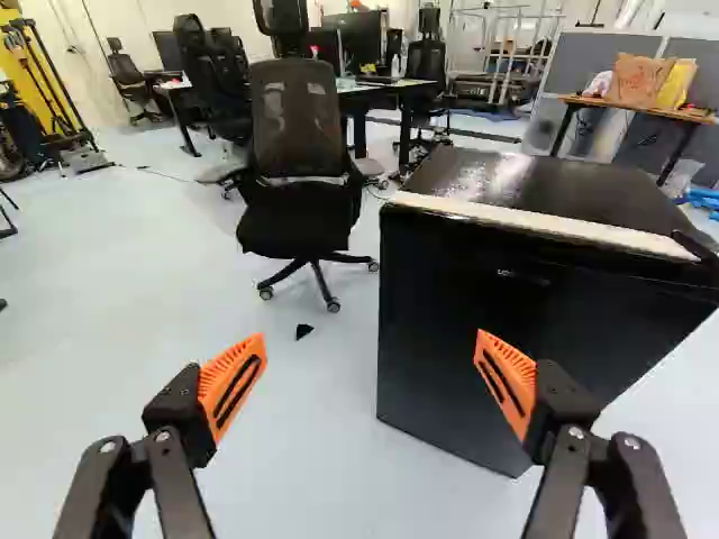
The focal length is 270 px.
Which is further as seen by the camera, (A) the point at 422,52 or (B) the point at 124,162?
(B) the point at 124,162

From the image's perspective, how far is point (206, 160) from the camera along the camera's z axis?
3.305m

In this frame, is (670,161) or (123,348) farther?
(670,161)

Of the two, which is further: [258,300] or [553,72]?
[553,72]

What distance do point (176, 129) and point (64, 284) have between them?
4554 millimetres

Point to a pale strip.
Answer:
(539, 225)

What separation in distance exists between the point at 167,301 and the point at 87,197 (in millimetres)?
2213

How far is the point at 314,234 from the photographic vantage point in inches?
39.66

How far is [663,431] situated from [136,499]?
4.554 feet

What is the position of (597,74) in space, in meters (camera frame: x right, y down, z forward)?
(1.787, -1.639, 2.037)

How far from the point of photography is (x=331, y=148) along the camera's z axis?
1.071 metres

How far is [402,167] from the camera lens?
2.583 m

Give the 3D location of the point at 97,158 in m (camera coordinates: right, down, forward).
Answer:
(-3.454, -1.554, 3.271)

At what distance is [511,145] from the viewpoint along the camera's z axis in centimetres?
362.8

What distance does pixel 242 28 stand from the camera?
458.7 centimetres

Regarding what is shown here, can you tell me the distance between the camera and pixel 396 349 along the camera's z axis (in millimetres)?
639

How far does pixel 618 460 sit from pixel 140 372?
1449 millimetres

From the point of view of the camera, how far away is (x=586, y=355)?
1.428 feet

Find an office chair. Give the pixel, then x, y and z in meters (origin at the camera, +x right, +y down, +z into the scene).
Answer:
(299,119), at (-0.269, -0.612, 1.003)
